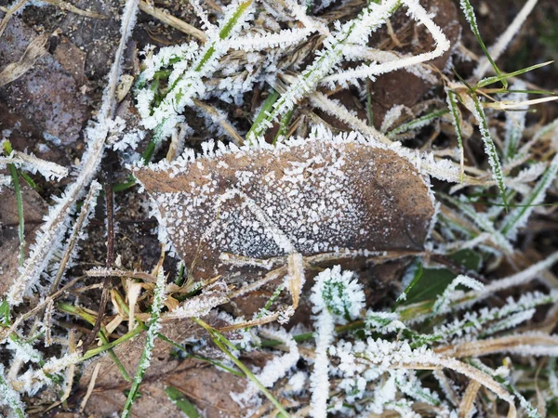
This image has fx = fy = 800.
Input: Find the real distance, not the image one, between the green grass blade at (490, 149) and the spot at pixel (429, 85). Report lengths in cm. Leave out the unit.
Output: 2.3
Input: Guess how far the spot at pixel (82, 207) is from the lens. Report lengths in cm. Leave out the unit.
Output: 17.9
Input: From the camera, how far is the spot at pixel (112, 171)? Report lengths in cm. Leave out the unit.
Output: 18.2
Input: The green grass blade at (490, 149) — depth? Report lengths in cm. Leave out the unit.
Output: 18.2
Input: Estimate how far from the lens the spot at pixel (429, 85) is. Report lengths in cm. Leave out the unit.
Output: 19.5
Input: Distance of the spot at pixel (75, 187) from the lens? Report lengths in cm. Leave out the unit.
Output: 17.8
